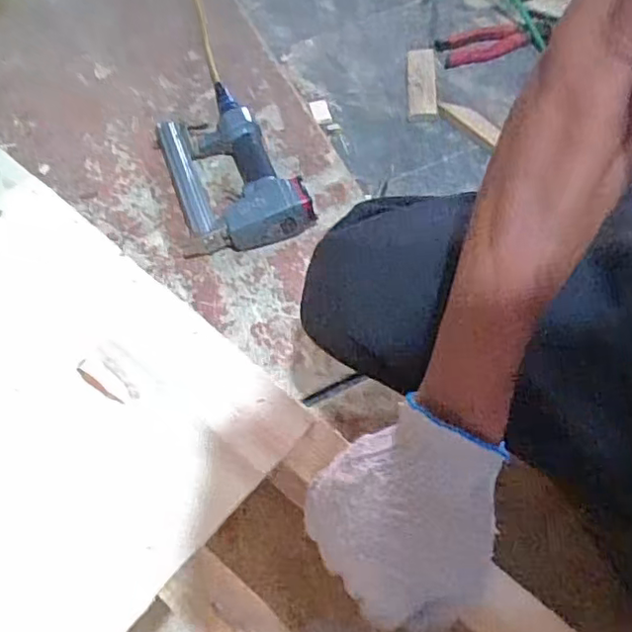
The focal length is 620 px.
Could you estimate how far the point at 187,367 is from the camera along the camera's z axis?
16.70 inches

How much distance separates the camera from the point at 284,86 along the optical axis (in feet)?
3.117

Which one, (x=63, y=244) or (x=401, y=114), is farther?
(x=401, y=114)

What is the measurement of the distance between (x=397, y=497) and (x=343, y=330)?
0.177m

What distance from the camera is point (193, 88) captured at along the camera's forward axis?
3.071 ft

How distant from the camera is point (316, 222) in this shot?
78.6 centimetres

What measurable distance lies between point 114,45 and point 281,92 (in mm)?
292

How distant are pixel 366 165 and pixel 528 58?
0.987 feet

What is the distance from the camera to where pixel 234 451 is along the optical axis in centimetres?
39.7

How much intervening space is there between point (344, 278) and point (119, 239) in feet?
1.405

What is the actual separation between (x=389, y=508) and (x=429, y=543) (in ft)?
0.090

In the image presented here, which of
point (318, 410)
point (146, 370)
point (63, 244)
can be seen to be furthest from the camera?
point (318, 410)

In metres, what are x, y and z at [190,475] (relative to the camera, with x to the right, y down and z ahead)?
(-0.080, 0.102, 0.395)

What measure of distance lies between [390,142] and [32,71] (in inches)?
22.85

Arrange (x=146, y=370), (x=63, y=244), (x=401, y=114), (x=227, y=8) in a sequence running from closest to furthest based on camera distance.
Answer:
1. (x=146, y=370)
2. (x=63, y=244)
3. (x=401, y=114)
4. (x=227, y=8)

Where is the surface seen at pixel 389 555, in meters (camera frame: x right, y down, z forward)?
(0.039, 0.126, 0.324)

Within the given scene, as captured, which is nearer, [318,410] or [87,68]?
[318,410]

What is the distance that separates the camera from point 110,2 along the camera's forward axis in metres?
1.063

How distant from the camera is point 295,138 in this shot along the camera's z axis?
0.865m

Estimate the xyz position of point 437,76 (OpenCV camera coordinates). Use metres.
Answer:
(0.178, -0.350, 0.908)

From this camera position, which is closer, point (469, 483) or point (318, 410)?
point (469, 483)

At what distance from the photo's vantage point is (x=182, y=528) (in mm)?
383

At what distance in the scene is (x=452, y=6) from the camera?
98.8 centimetres
